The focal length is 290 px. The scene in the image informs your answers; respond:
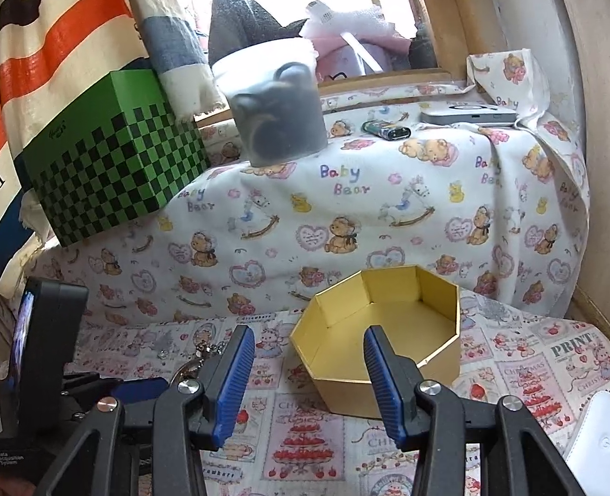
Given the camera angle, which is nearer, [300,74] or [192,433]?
[192,433]

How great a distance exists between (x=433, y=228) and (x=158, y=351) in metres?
0.31

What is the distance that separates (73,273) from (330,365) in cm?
35.4

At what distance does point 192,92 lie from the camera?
0.23 meters

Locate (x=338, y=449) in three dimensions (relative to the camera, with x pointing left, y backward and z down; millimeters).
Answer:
(-21, -148, 127)

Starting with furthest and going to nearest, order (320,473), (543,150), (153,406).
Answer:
1. (543,150)
2. (320,473)
3. (153,406)

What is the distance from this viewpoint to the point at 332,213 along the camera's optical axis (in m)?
0.24

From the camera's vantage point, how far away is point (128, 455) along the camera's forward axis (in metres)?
0.05

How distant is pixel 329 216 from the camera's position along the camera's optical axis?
0.24 meters

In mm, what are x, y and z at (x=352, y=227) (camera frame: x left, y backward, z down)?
(-41, -243, -18)

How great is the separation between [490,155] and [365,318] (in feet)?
0.60

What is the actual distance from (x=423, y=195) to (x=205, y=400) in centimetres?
20.7

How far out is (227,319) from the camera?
0.975 feet

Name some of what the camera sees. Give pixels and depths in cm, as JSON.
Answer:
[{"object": "gold box", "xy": [419, 326], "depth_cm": 21.3}]

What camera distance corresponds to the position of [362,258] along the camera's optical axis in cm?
25.8

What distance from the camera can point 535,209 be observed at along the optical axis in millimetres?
209

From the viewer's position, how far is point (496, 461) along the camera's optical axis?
43 mm

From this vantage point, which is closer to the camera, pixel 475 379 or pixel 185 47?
pixel 475 379
